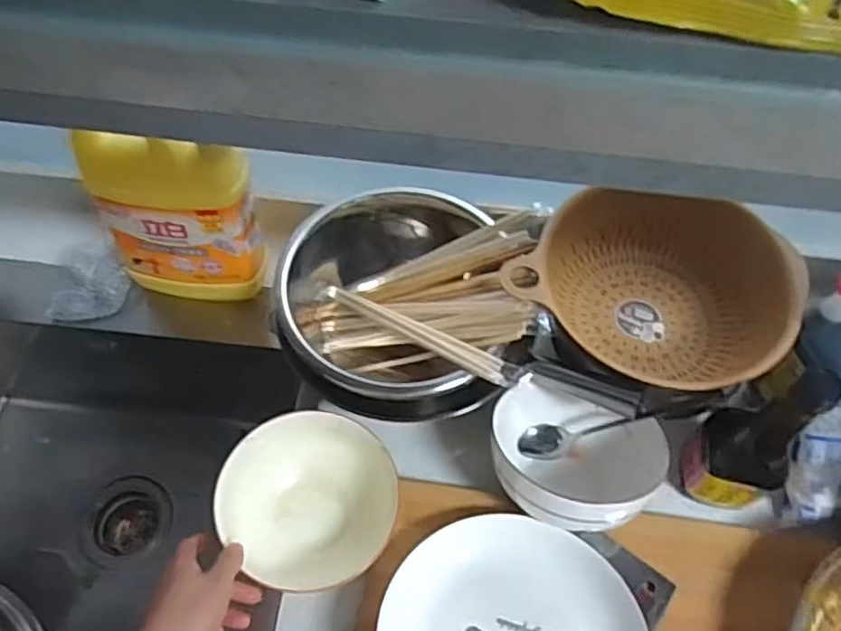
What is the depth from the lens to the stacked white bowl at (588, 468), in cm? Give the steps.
Edge pixels: (491, 456), (669, 456)
Physical size across the line of sight ≈ 16.2 cm
Size in pixels = 669 - 491 = 178 px
Focal length ≈ 660 px
Depth = focal length * physical size / size in pixels = 660 * 16.2 / 178 = 60.1 cm
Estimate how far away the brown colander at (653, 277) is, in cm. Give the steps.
Edge pixels: (500, 281), (808, 281)
Physical size across the line of sight ≈ 30.7 cm
Size in pixels = 808 - 500 = 308 px
Depth = focal length * physical size / size in pixels = 660 * 30.7 / 308 = 65.8 cm
